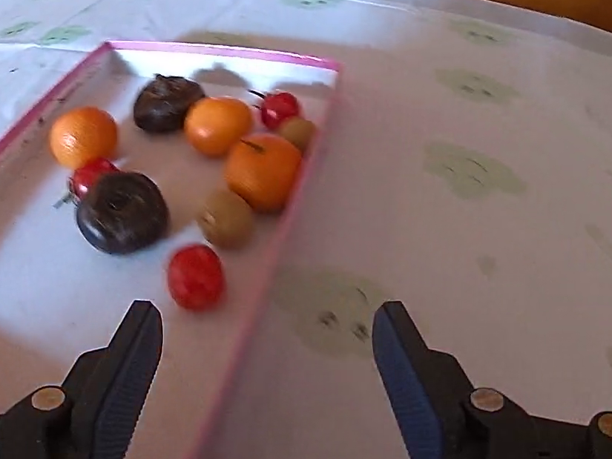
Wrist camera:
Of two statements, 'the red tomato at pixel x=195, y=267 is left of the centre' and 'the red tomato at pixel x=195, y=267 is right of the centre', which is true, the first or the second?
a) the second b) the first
b
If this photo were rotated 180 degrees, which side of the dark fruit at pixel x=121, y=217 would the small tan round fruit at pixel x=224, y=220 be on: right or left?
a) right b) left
b
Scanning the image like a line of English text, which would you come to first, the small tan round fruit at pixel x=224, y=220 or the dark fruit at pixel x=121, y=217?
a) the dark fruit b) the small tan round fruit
a
